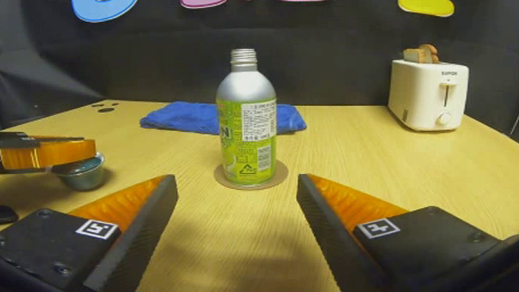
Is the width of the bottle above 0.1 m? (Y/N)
N
